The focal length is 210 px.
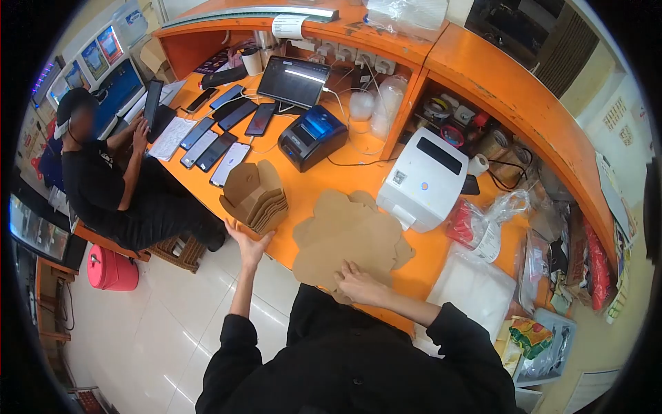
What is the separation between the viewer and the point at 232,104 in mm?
729

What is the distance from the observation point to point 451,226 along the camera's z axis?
55.7 cm

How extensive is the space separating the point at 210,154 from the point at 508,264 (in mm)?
1128

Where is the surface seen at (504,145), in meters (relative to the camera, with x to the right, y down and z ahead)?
(0.645, -0.247, 0.600)

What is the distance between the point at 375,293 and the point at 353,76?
0.72 m

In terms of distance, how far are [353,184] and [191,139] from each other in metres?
0.64

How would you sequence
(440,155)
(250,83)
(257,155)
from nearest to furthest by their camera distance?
(440,155)
(257,155)
(250,83)

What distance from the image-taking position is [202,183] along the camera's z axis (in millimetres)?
579

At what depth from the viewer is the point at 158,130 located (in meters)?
0.66

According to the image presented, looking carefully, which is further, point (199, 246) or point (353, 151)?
point (199, 246)

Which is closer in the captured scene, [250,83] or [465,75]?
[465,75]

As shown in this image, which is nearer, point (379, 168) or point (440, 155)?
point (440, 155)

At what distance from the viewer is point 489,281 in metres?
0.47

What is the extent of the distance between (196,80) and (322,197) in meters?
1.02

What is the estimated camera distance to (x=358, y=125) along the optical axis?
693 mm

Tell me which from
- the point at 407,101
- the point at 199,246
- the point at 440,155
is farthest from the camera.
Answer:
the point at 199,246

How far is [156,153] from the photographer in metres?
0.61

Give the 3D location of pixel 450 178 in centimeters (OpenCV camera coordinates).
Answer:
(27.5, -7.6, 45.6)

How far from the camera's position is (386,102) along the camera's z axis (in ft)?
1.70

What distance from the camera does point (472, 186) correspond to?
659mm

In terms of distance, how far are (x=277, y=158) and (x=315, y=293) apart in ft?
1.35

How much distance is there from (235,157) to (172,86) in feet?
2.71

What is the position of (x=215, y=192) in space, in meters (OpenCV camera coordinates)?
(-0.375, -0.054, 0.575)
